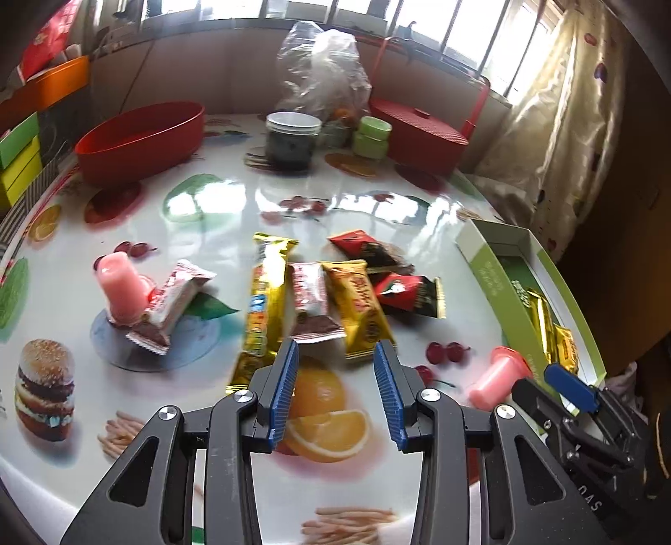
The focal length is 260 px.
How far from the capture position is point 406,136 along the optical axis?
367 mm

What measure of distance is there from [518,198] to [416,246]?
0.534 meters

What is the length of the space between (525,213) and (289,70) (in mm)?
659

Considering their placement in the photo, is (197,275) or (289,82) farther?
(289,82)

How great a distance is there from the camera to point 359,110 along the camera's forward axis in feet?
1.179

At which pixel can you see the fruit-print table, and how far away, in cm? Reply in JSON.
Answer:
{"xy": [378, 210], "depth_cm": 28.9}

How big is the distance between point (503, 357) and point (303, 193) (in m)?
0.258

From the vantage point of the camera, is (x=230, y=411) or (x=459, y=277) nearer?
(x=230, y=411)

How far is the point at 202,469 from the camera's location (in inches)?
4.15

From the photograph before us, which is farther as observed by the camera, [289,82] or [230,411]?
[289,82]

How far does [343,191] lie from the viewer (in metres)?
0.298

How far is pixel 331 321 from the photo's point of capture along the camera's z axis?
0.550 ft

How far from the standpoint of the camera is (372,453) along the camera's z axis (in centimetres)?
13.4

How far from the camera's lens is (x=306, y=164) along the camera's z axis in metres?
0.320

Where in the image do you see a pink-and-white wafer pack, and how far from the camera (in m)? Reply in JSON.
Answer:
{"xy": [168, 306], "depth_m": 0.143}

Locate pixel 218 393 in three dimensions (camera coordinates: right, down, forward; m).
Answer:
(-0.070, 0.069, 0.136)

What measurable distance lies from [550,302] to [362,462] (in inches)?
12.92

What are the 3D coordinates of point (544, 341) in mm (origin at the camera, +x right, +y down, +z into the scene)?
(220, 63, 195)

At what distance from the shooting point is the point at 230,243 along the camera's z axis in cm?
21.0
